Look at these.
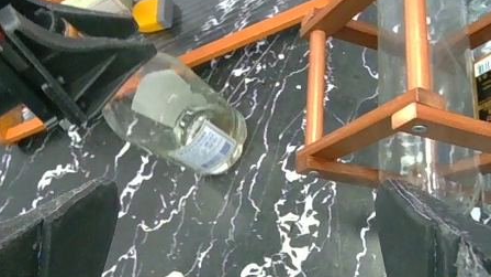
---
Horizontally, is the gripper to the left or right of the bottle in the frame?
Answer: Right
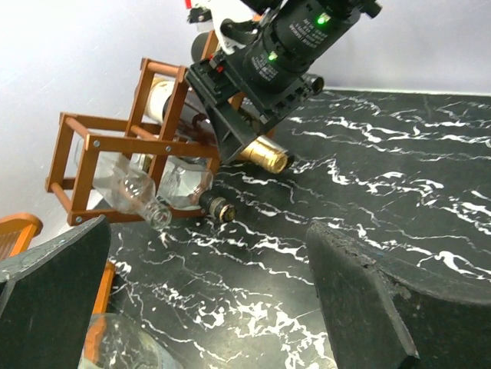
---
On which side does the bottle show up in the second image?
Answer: Left
